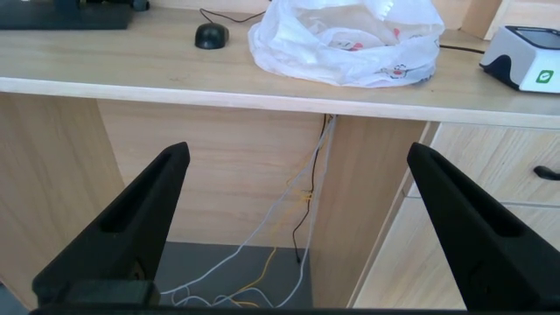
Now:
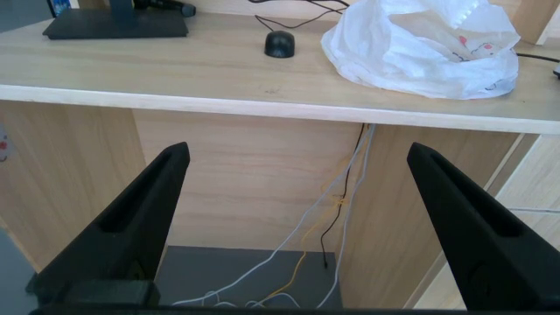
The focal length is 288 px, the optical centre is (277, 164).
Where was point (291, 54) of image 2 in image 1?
[221, 46]
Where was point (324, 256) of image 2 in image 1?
[296, 252]
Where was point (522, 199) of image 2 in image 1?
hidden
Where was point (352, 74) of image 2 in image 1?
[265, 63]
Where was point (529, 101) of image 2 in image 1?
[438, 91]
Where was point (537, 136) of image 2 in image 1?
[438, 123]
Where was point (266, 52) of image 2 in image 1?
[196, 44]
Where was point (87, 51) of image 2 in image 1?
[18, 40]
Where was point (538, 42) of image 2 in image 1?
[486, 37]
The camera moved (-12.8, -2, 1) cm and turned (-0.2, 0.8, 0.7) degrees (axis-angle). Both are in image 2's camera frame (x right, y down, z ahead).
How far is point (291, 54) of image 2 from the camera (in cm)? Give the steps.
Same point in image 1: (221, 46)
Lens distortion: small
Corrected for the turn = (221, 46) rotated by (0.2, -0.8, -0.7) degrees = (215, 45)
Shift in x = 215 - 291 = -76 px
Pixels from centre = 215 - 277 = -62 px
Depth = (focal length · move right - pixels from centre · move ahead) / shift = (288 · (-12.8) - (-62) · 1) / (-76) = (-3686.4 - (-62)) / (-76) = -3624.4 / (-76) = 47.7 cm
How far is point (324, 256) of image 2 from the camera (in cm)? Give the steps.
Same point in image 1: (296, 252)
Lens distortion: small
Corrected for the turn = (296, 252) rotated by (0.2, -0.8, -0.7) degrees = (293, 251)
Shift in x = 293 - 324 = -31 px
Pixels from centre = 293 - 277 = 16 px
Depth = (focal length · move right - pixels from centre · move ahead) / shift = (288 · (-12.8) - 16 · 1) / (-31) = (-3686.4 - 16) / (-31) = -3702.4 / (-31) = 119.4 cm
